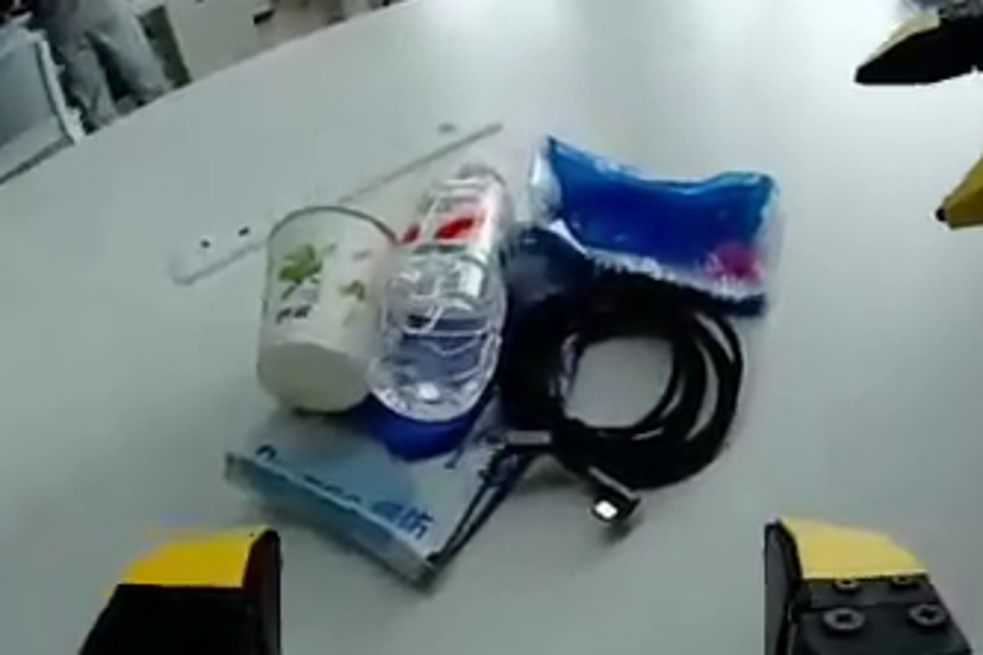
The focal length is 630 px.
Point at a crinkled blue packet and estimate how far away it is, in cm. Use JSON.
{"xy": [701, 237], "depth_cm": 32.7}
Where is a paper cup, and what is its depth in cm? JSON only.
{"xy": [329, 255], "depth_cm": 28.4}
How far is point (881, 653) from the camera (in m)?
0.062
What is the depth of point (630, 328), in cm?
31.1
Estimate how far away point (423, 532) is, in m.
0.227
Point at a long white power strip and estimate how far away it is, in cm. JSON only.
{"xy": [211, 252], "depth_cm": 44.1}
